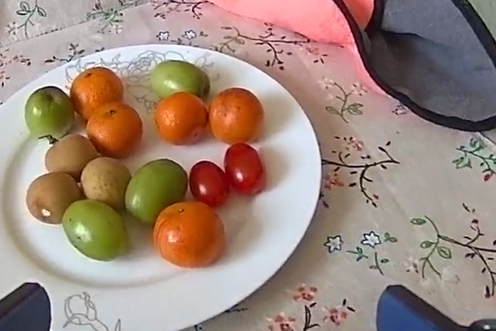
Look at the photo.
> The white plate at pixel x=282, y=210 is the destination. Which way should the lone orange at pixel x=188, y=233 be pushed: left or right?
Right.
> Does the lone orange at pixel x=188, y=233 measure less than 82 mm in width? Write 1 for yes and 0 for no.
1
